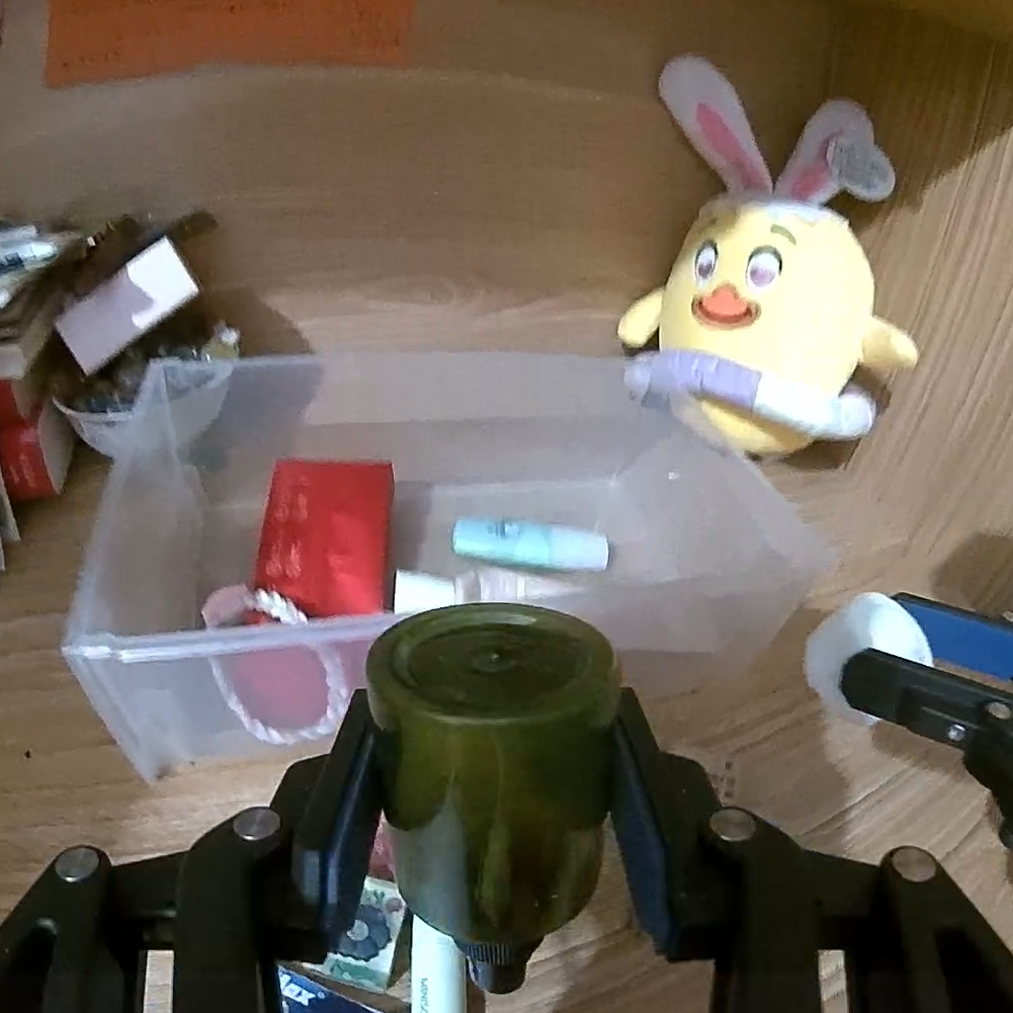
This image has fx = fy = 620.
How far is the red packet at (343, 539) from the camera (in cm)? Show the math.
True size ~ 5.6 cm
Opposite edges: (261, 536), (389, 541)
Size in pixels = sqrt((389 - 261)**2 + (541 - 536)**2) = 128 px
Distance = focal length * true size / size in pixels = 620 * 5.6 / 128 = 27.1 cm
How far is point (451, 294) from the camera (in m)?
0.391
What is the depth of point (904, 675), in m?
0.141
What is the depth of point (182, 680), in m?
0.154
